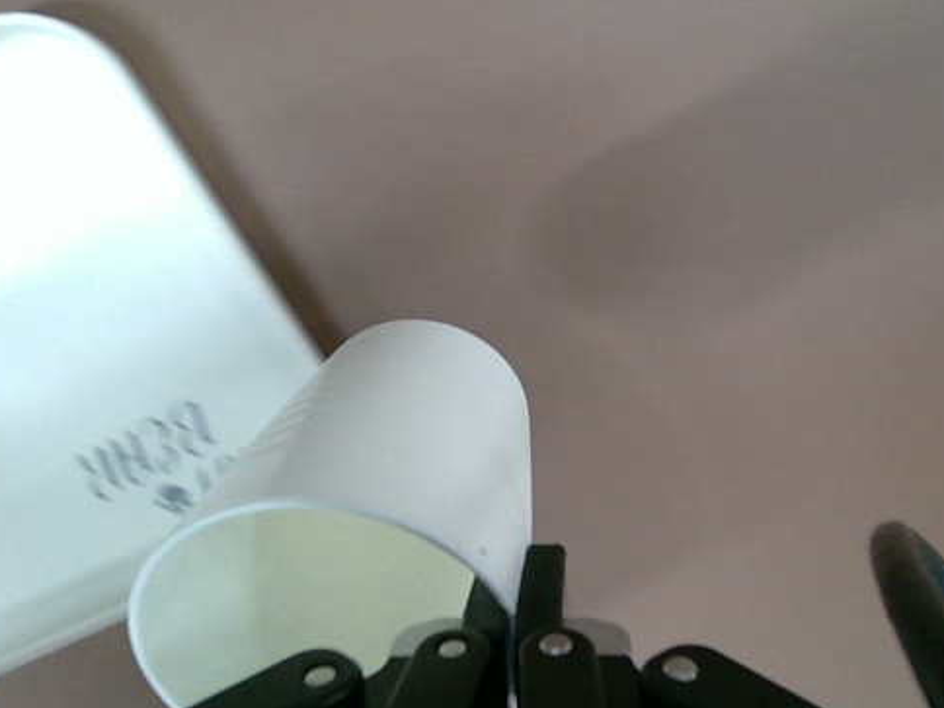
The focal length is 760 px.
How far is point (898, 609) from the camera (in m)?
0.109
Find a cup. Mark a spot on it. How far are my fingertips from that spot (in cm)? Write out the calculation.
Where the fingertips would meet: pixel (522, 584), depth ≈ 16.4 cm
Cup: pixel (348, 531), depth ≈ 18.9 cm
Forward = object depth − fingertip depth = 18.9 − 16.4 = 2.5 cm
Right of the fingertips ≈ -4.6 cm
Down from the fingertips ≈ -0.4 cm
Distance = √(forward² + right² + down²) = √(2.5² + (-4.6)² + (-0.4)²) = 5.3 cm
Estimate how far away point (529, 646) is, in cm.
11.7
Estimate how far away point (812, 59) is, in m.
0.270
